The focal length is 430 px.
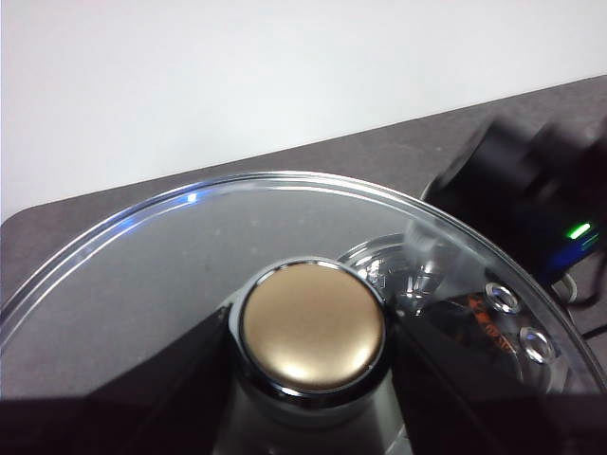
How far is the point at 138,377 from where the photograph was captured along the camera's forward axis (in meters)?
0.086

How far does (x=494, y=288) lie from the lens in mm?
192

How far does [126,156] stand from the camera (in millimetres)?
810

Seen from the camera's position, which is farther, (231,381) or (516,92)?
(516,92)

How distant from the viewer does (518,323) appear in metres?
0.182

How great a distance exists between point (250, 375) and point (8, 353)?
0.134 metres

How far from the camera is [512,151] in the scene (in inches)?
11.80

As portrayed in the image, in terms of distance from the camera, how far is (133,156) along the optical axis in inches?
32.05

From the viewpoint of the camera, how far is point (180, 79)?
74.8cm

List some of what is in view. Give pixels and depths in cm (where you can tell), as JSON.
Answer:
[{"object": "round chrome-rimmed glass lid", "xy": [191, 257]}, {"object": "stubby knob", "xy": [313, 327], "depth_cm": 10.8}]

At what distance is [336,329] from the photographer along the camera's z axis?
10.7 centimetres

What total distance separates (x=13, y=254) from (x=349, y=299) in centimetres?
80.7

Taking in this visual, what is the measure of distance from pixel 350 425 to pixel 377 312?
31mm

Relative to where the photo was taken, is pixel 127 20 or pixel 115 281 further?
pixel 127 20

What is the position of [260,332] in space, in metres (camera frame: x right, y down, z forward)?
(-0.012, 0.026, 0.106)

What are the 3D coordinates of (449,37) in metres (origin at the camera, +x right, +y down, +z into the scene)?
(0.271, -0.374, 0.847)

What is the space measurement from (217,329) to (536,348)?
13.4cm

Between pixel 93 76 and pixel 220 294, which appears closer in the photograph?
pixel 220 294
